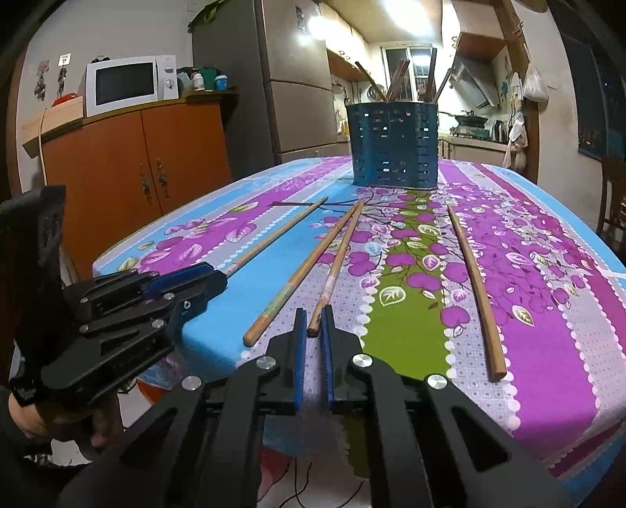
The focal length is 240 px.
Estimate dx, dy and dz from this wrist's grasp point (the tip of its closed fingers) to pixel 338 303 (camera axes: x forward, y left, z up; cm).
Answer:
(1.5, -1.4, 0.9)

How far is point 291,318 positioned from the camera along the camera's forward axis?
0.14 meters

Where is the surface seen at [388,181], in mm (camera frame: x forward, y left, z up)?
(359, -119, 124)

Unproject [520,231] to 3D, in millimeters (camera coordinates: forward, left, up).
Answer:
(192, -229, 30)

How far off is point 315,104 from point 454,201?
111.9 cm

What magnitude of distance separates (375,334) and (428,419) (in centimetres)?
6.5

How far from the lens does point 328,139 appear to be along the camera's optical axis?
1.26 metres

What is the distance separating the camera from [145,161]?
67.1 centimetres

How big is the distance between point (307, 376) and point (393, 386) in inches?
1.90

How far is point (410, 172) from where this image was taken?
33.5 centimetres

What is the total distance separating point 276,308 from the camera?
5.58 inches

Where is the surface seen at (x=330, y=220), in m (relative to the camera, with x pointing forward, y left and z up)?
(0.263, -0.018, 0.042)

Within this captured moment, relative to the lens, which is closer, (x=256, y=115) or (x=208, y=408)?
(x=208, y=408)

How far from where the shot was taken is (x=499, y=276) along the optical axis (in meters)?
0.14

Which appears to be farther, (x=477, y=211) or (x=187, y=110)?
(x=187, y=110)

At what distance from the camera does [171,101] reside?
680 mm

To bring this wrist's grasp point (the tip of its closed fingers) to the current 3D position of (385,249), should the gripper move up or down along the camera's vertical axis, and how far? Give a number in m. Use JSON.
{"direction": "up", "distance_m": 0.044}

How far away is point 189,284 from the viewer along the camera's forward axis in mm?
145

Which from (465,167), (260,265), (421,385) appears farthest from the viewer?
(465,167)

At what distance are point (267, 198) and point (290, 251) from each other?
206mm

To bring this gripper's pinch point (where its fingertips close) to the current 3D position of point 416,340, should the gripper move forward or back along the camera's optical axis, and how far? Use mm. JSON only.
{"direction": "back", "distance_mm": 19}

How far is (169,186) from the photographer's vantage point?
31.19 inches

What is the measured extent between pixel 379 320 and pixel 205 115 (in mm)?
1112

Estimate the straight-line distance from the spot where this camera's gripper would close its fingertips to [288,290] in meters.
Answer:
0.04

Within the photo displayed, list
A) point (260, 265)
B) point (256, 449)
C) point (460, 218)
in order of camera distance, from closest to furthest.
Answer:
point (256, 449), point (260, 265), point (460, 218)

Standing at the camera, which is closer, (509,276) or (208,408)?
(208,408)

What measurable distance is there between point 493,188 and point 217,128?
1.08 meters
